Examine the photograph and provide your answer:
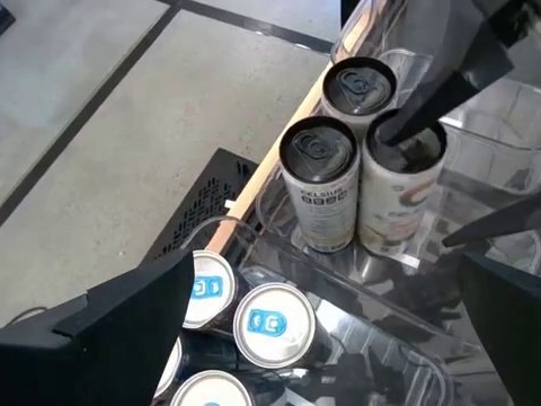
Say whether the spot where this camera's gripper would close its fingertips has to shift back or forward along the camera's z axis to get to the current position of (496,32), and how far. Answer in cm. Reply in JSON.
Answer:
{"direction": "forward", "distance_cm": 4.8}

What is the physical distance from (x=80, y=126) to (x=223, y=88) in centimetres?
66.2

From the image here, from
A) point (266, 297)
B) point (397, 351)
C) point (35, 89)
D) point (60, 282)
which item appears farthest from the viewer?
point (35, 89)

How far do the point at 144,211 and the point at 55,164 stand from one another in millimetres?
511

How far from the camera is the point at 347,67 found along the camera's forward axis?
0.279 m

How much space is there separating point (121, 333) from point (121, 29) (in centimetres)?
215.1

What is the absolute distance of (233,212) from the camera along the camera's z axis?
0.418 m

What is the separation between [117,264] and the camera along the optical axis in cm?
136.2

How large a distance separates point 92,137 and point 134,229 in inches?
20.34

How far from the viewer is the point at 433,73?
175 millimetres

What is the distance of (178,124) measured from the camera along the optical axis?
5.155 feet

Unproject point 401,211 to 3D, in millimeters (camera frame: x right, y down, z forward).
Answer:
(99, 6, 268)

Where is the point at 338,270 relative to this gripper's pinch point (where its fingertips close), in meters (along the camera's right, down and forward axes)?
(0.054, 0.050, 0.268)

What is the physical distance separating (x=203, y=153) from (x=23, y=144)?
86.1cm

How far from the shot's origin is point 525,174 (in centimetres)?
37.7

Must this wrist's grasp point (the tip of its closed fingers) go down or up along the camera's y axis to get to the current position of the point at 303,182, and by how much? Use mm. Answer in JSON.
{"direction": "up", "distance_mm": 34}

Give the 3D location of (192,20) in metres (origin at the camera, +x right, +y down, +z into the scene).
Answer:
(-0.380, -0.891, 1.816)

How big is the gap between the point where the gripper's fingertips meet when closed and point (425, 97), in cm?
11.8

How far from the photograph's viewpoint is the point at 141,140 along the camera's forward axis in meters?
1.574

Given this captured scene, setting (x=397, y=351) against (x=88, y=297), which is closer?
(x=88, y=297)

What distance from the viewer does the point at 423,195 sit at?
254 mm

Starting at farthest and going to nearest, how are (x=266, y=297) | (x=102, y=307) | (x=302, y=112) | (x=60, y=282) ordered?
(x=60, y=282) > (x=302, y=112) > (x=266, y=297) > (x=102, y=307)

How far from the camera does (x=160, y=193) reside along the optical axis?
144.8 centimetres

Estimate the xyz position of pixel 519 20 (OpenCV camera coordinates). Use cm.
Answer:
(11.0, -8.1, 15.5)

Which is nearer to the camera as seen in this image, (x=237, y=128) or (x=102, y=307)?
(x=102, y=307)

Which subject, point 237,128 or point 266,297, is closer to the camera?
point 266,297

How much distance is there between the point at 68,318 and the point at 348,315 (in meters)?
0.324
